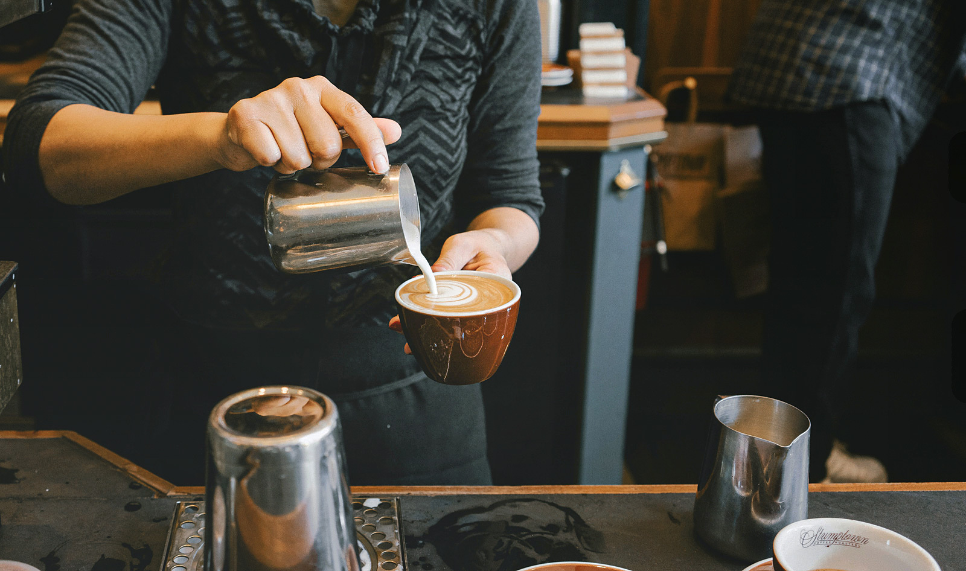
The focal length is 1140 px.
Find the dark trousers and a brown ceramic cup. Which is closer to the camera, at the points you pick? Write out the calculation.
Dark trousers: pixel (823, 252), depth ≈ 218.0 cm
Brown ceramic cup: pixel (459, 334), depth ≈ 96.3 cm
Depths: 96.3 < 218.0
Answer: brown ceramic cup
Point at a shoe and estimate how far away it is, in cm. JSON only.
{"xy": [852, 468], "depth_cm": 219.9}
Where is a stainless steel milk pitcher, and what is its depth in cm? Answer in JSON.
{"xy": [753, 474], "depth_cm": 92.7}
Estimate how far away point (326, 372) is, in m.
1.252
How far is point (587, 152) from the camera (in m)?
1.857
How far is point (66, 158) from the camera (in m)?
1.081
